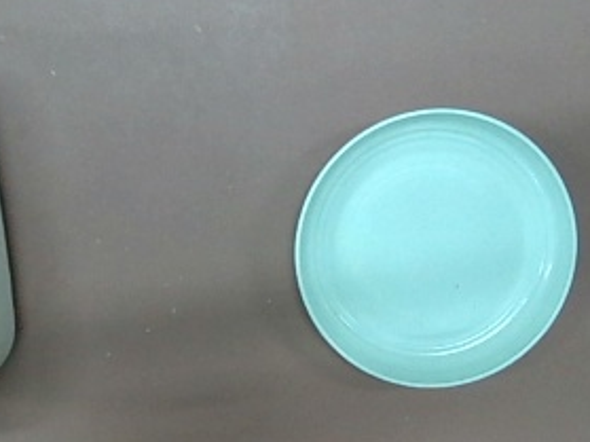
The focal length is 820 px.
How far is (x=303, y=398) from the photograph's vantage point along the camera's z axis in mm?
611

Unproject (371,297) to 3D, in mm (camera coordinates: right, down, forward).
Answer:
(55, 56, 597)

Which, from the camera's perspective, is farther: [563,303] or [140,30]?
[563,303]

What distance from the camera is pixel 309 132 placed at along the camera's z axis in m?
0.586

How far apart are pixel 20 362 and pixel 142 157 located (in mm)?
178

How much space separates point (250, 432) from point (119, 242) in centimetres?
17.3

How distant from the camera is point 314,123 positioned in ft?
1.921

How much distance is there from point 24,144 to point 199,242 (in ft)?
0.466

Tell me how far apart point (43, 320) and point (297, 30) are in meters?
0.277

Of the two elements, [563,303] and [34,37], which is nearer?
[34,37]

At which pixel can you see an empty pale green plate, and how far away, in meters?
[438, 248], 0.597 meters

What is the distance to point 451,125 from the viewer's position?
577 mm

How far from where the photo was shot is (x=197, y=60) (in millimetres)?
576

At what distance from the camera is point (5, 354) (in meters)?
0.566

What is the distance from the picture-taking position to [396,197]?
590mm

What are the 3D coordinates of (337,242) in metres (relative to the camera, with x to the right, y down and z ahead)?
(0.030, 0.015, 0.590)

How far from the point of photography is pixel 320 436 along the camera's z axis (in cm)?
61.5
